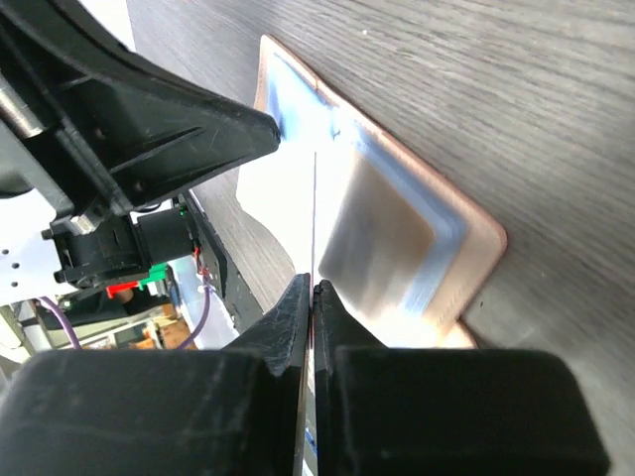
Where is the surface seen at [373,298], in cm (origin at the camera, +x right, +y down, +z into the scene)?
(2.5, 2.8, 17.7)

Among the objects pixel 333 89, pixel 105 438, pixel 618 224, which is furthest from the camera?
pixel 333 89

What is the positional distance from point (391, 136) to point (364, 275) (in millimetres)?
68

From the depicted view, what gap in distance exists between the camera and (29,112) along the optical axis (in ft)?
0.488

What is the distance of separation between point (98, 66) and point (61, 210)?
6.6cm

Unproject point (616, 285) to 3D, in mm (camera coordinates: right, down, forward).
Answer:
(66, 11, 86)

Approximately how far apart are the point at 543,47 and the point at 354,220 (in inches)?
3.95

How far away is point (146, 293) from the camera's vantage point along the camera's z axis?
1.547 m

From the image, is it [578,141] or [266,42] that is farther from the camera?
[266,42]

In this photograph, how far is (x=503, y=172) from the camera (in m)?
0.102

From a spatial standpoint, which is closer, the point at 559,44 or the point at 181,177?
the point at 559,44

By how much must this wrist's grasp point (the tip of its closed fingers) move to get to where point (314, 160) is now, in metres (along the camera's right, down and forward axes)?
(0.000, -0.055, 0.036)

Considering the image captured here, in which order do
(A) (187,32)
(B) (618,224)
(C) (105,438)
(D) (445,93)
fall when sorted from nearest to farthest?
(C) (105,438), (B) (618,224), (D) (445,93), (A) (187,32)

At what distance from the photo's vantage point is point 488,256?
0.114 meters

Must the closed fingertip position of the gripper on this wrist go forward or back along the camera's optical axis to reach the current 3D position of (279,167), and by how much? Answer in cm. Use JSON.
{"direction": "forward", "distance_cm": 7.5}

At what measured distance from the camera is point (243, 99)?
0.246 metres

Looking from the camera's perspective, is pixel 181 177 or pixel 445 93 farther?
pixel 181 177

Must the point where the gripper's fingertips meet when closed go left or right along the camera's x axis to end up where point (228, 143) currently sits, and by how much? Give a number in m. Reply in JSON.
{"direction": "left", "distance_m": 0.042}

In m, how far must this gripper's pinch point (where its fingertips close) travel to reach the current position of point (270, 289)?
0.169

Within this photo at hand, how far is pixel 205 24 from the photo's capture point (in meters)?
0.268

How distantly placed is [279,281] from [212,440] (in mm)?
258

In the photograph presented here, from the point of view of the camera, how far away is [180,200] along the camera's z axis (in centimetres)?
51.9

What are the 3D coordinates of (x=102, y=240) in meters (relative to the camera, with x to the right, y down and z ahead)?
(-0.228, 0.003, 0.407)

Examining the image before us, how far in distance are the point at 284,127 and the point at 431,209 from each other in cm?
9.8

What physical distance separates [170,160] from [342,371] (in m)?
0.181

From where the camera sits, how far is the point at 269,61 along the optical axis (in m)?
0.200

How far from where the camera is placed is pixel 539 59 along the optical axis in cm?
8.6
